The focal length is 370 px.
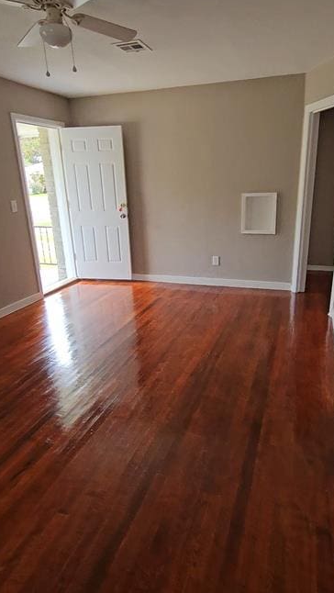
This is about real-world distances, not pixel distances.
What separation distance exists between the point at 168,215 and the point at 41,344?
252 centimetres

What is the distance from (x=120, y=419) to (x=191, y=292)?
2.73 meters

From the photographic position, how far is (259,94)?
434cm

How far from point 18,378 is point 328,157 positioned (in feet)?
16.3

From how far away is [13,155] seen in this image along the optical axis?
170 inches

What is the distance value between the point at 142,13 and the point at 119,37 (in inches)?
9.0

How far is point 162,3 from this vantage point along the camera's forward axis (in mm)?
2263

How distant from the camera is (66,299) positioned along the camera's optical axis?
4.85 metres

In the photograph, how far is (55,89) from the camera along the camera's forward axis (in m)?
4.61

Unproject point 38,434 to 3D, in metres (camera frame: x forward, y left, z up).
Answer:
(2.30, 0.79, -0.85)

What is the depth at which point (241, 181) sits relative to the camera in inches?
184

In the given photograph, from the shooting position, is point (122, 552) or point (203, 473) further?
point (203, 473)

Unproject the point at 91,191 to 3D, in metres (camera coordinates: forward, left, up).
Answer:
(5.25, 1.05, 1.46)

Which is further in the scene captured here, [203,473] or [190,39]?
[190,39]

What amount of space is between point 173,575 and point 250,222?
412 centimetres

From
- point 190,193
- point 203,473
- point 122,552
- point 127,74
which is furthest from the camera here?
point 190,193

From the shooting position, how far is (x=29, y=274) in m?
4.69

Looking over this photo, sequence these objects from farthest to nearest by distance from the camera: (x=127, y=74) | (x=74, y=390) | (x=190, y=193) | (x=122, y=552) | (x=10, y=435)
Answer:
(x=190, y=193)
(x=127, y=74)
(x=74, y=390)
(x=10, y=435)
(x=122, y=552)

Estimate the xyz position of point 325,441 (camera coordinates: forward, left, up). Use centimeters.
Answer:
(213, -92, -84)

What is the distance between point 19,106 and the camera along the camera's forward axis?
4.34 meters

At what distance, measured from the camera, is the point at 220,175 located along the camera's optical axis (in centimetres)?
473

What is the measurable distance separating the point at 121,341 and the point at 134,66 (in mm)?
2646

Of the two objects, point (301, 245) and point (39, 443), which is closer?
point (39, 443)
